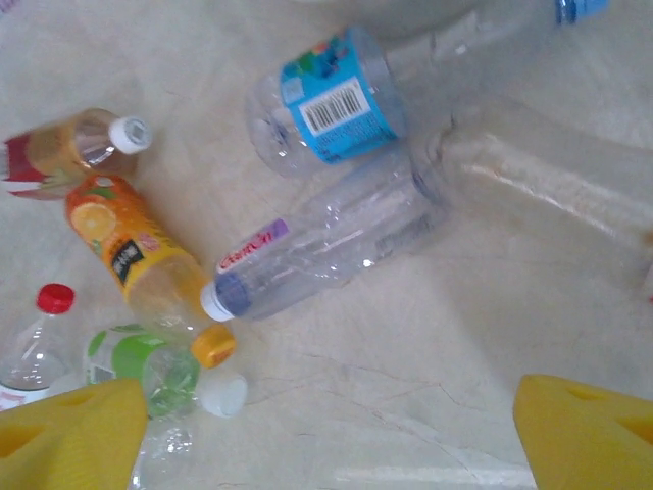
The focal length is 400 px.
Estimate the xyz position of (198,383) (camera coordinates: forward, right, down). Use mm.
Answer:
(298, -92, 102)

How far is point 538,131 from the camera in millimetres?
207

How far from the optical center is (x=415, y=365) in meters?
0.257

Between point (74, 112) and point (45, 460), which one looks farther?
point (74, 112)

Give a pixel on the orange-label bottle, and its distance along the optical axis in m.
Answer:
[133, 250], 0.313 m

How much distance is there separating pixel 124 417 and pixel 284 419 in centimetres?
23.9

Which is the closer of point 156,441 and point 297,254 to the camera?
point 297,254

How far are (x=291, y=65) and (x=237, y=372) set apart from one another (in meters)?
0.234

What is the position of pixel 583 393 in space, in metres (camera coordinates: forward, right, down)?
(0.079, 0.052, 0.029)

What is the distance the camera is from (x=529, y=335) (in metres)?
0.226

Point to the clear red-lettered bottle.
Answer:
(316, 250)

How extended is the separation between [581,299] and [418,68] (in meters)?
0.154

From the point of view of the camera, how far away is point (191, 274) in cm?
31.9

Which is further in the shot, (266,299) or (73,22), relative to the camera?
(73,22)

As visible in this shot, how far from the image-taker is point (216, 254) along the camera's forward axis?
0.344 meters

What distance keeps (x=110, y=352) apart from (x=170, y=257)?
0.298ft

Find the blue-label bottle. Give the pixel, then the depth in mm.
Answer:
(337, 102), 217 mm

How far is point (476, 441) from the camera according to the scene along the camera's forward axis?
23.7 cm

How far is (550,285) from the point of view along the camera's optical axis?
0.222m

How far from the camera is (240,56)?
1.118ft
